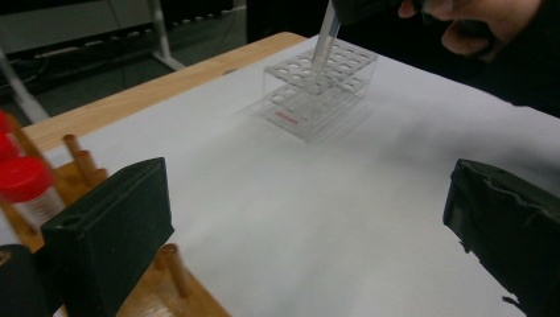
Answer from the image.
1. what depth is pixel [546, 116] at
About 44.9 centimeters
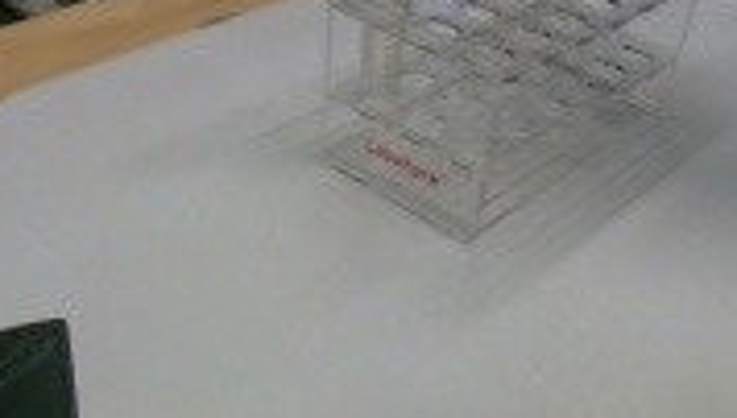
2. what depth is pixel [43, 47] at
About 49.2 centimeters
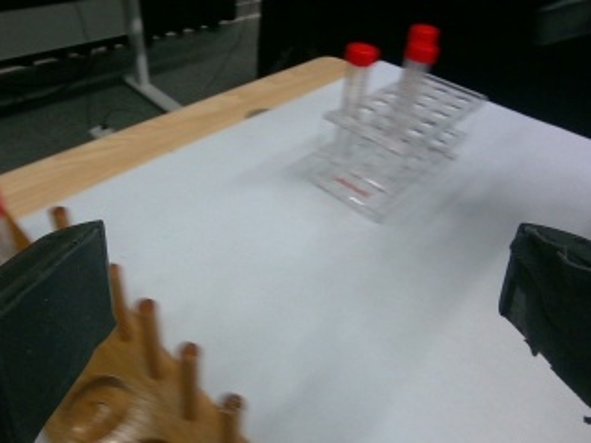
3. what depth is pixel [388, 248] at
About 33.5 centimeters
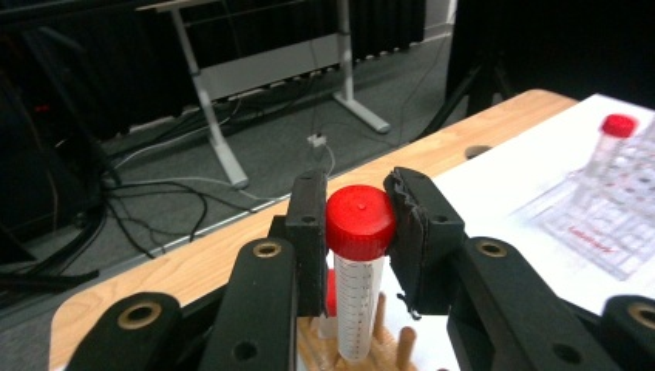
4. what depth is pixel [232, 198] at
About 138.7 centimeters
